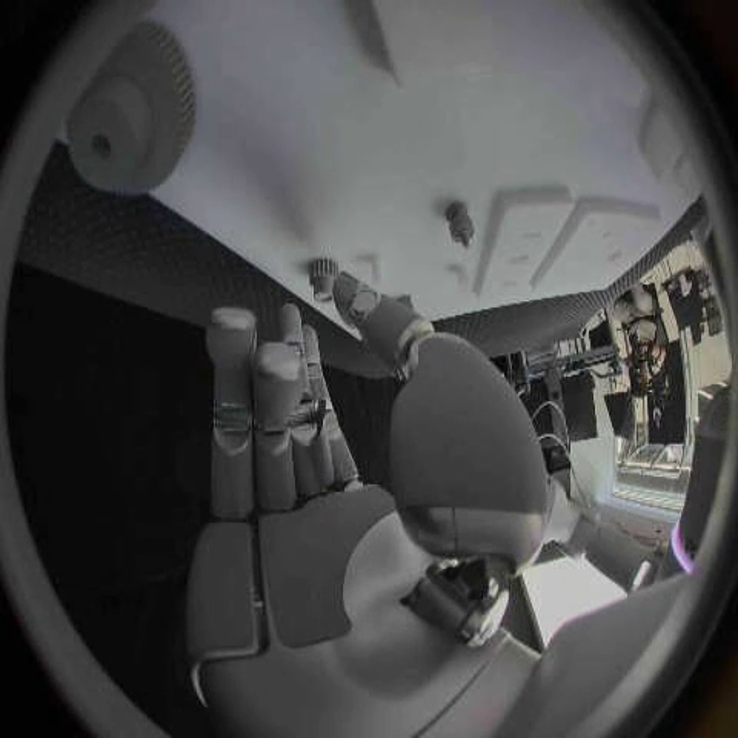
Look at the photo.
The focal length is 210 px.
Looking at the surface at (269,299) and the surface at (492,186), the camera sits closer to the surface at (492,186).
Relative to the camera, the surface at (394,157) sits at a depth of 2.9 inches.
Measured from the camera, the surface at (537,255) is 4.9 inches away.
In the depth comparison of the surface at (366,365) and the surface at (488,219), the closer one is the surface at (488,219).
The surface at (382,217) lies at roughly 4.2 inches from the camera.
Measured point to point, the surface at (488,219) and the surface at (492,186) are 0.9 inches apart.
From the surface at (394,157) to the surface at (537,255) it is 5.4 inches.
